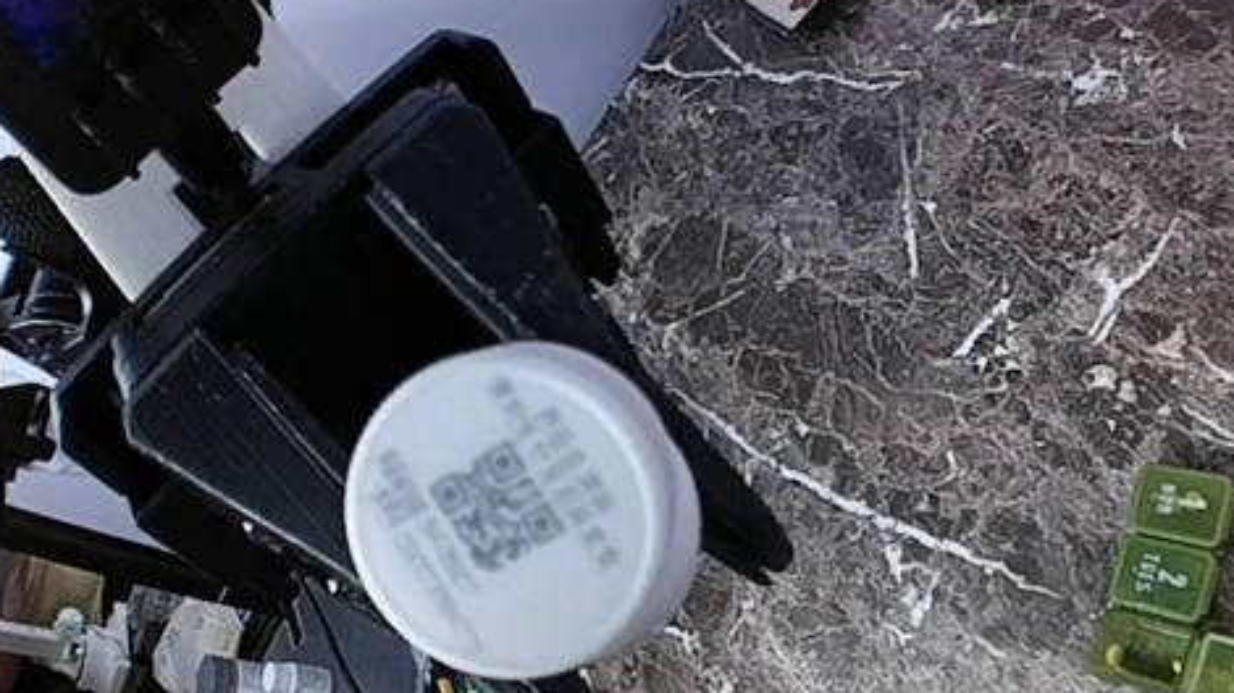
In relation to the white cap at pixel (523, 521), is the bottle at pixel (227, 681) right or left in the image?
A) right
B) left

B)

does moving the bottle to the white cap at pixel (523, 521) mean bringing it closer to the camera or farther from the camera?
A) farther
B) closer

B)

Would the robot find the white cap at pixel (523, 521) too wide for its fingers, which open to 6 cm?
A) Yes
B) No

B)

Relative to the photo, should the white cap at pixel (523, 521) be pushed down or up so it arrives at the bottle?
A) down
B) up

A)

